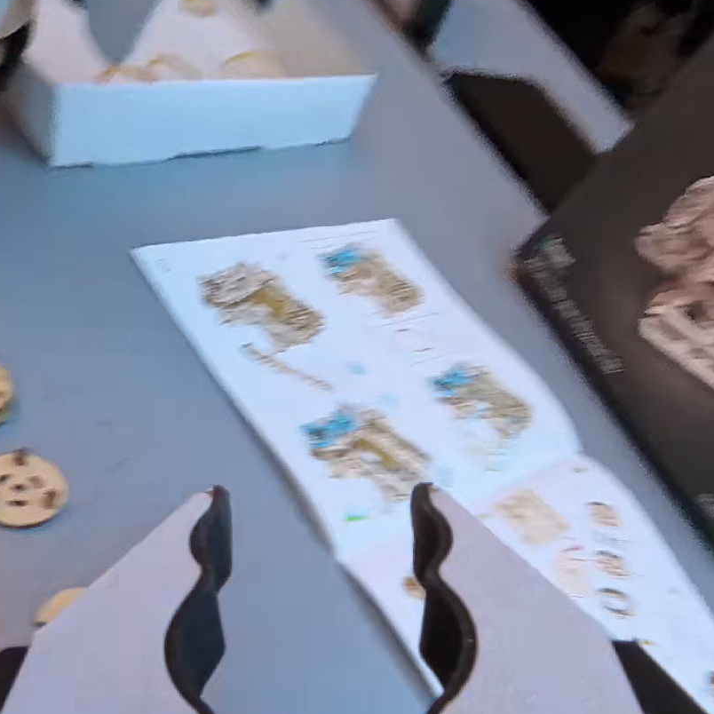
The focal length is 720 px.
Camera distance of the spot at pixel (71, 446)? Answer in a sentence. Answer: From where the picture was taken, the spot at pixel (71, 446) is about 229 mm away.
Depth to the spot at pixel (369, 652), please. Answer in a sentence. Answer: The camera depth at the spot at pixel (369, 652) is 217 mm.
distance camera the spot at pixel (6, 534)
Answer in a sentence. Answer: From the look of it, the spot at pixel (6, 534) is 199 mm from the camera.
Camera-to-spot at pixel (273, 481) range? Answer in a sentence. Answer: The image puts the spot at pixel (273, 481) at a depth of 251 mm.
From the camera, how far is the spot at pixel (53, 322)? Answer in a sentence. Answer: From the look of it, the spot at pixel (53, 322) is 263 mm from the camera.
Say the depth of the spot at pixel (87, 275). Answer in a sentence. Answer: The spot at pixel (87, 275) is at a depth of 286 mm.
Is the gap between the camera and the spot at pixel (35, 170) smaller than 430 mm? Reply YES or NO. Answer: YES
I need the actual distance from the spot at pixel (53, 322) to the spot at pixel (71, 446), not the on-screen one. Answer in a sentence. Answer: Taking depth into account, the spot at pixel (53, 322) and the spot at pixel (71, 446) are 54 mm apart.
